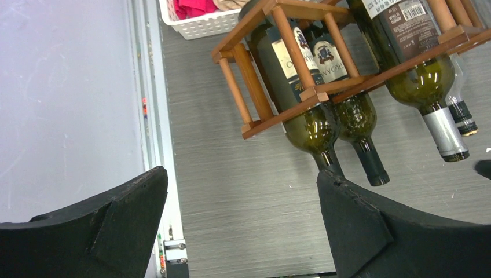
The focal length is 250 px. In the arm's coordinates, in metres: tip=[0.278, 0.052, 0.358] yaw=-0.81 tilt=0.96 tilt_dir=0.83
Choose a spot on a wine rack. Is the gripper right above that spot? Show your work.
Wine rack: pixel (464, 34)
Spot straight below the gripper: (261, 164)
Gap right in the image ~ 0.208 m
Gap up in the image ~ 0.129 m
Image right, in the arm's axes = (cos(yaw), sin(yaw)) = (cos(-0.81), sin(-0.81)) = (0.689, -0.724)
Image up, in the arm's axes = (-sin(yaw), cos(yaw)) = (0.724, 0.689)
Move = gap right * image right + gap up * image up = 0.208 * (0.689, -0.724) + 0.129 * (0.724, 0.689) = (0.237, -0.062) m
Target = tip + move = (0.278, 0.052) + (0.237, -0.062) = (0.515, -0.010) m
Length of the move = sqrt(0.237**2 + (-0.062)**2) = 0.245 m
Lined up (within 0.02 m)? 0.245 >= 0.02, so no
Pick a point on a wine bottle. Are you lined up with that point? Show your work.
Wine bottle: pixel (355, 109)
Spot straight below the gripper: (261, 164)
Gap right in the image ~ 0.146 m
Gap up in the image ~ 0.084 m
Image right, in the arm's axes = (cos(yaw), sin(yaw)) = (cos(-0.81), sin(-0.81)) = (0.689, -0.724)
Image up, in the arm's axes = (-sin(yaw), cos(yaw)) = (0.724, 0.689)
Move = gap right * image right + gap up * image up = 0.146 * (0.689, -0.724) + 0.084 * (0.724, 0.689) = (0.161, -0.048) m
Target = tip + move = (0.278, 0.052) + (0.161, -0.048) = (0.439, 0.004) m
Length of the move = sqrt(0.161**2 + (-0.048)**2) = 0.168 m
Lined up (within 0.02 m)? 0.168 >= 0.02, so no
